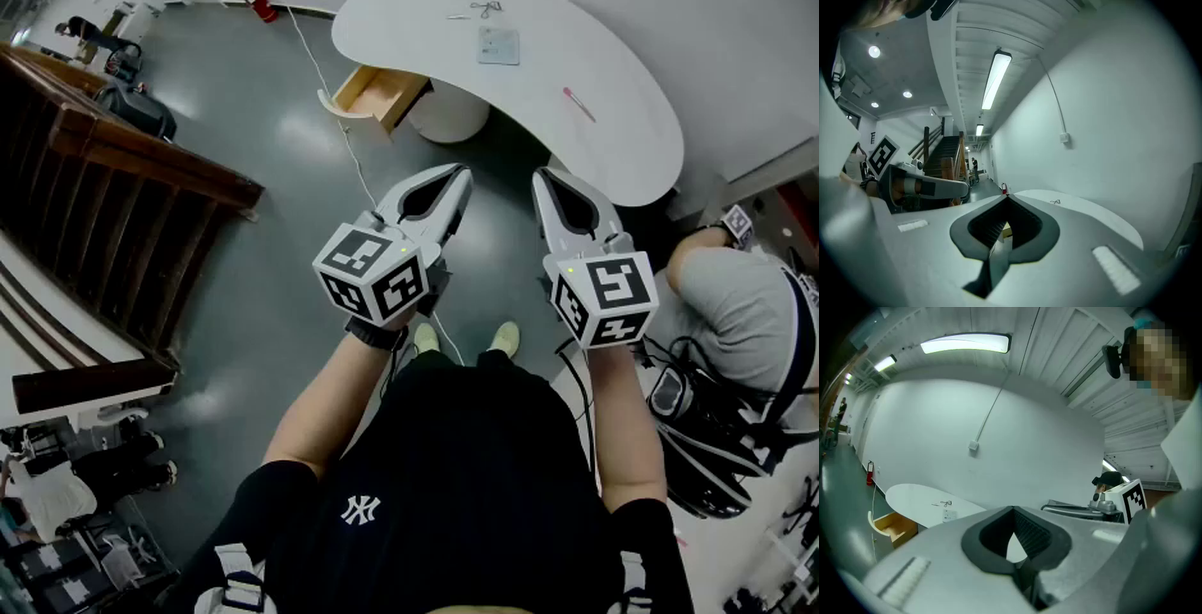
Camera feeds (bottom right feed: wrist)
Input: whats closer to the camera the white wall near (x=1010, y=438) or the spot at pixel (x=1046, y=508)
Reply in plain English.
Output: The spot at pixel (x=1046, y=508) is closer to the camera.
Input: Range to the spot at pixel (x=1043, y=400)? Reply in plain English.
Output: Maybe 41.3 inches.
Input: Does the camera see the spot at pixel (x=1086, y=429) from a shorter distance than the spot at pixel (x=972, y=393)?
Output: No.
